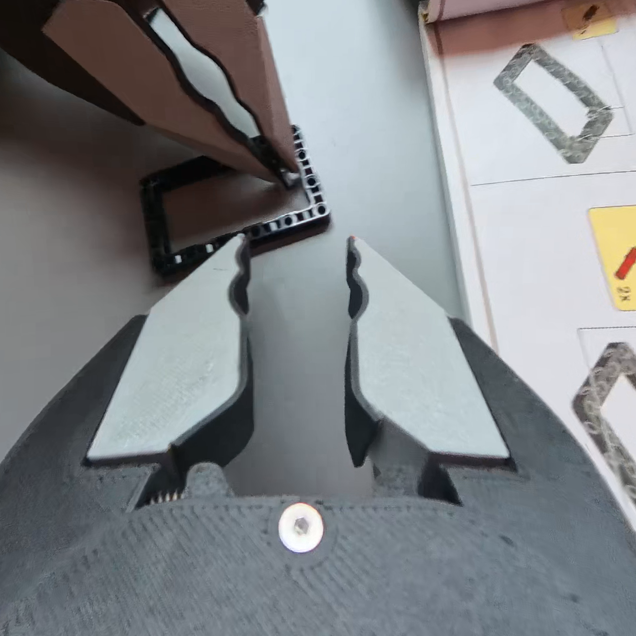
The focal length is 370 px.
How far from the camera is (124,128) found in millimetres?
195

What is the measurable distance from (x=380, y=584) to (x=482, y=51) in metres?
0.220

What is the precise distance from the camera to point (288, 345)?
159 millimetres

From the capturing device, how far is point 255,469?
15.1cm

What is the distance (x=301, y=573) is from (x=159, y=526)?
20 millimetres

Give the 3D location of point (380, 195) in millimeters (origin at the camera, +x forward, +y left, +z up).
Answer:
(169, -29, 60)

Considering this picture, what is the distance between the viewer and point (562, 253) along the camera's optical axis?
0.491 feet

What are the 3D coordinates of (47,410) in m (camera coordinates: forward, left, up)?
(0.069, 0.052, -0.017)

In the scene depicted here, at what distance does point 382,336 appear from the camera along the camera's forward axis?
0.090m

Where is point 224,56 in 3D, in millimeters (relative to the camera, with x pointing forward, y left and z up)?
(124, 35, 98)

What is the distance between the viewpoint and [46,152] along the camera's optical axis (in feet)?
0.649

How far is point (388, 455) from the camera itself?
0.248 feet

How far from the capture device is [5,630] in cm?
4.4

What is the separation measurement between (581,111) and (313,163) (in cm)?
12.1

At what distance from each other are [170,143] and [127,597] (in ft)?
0.664

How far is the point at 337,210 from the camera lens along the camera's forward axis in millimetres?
169

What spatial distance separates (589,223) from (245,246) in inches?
5.42

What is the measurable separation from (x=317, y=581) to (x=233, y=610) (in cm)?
1.0
